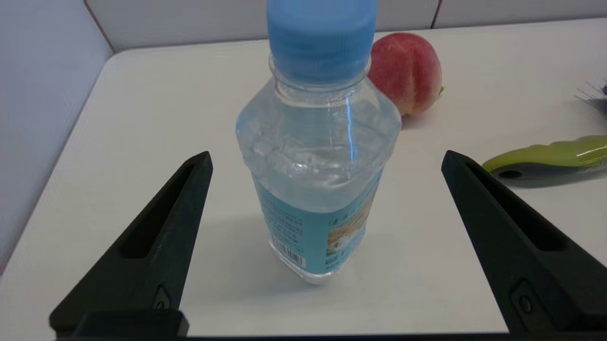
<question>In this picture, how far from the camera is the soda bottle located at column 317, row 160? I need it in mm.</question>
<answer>about 114mm</answer>
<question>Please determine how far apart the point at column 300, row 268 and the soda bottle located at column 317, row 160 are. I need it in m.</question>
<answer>about 0.10m</answer>
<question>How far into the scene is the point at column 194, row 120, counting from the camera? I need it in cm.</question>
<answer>about 30cm</answer>
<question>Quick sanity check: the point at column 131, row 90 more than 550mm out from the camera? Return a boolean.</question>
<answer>false</answer>
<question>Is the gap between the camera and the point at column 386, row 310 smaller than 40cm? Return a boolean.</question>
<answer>true</answer>
